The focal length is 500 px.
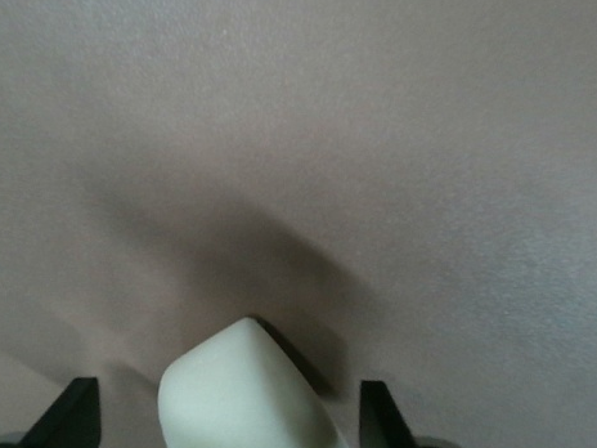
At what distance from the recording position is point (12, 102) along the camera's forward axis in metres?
0.139

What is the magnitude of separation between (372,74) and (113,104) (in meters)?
0.074

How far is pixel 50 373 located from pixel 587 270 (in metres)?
0.173

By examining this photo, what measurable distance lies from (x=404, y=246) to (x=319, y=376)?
0.165ft

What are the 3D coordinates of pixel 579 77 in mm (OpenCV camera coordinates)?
(78, -41, 144)

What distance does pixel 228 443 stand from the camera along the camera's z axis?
5.24 inches

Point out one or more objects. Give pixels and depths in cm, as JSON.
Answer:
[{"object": "bun", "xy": [256, 447], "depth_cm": 13.2}]

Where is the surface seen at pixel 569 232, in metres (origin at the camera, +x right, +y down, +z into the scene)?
(0.080, 0.003, 0.154)

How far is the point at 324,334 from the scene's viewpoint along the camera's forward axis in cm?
15.9

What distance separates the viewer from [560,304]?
0.160 m

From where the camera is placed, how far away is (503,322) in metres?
0.160

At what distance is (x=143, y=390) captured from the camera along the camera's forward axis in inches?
6.32

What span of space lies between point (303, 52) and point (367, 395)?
9.8 centimetres

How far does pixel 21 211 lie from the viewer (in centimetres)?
14.6

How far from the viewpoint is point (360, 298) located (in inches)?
6.16
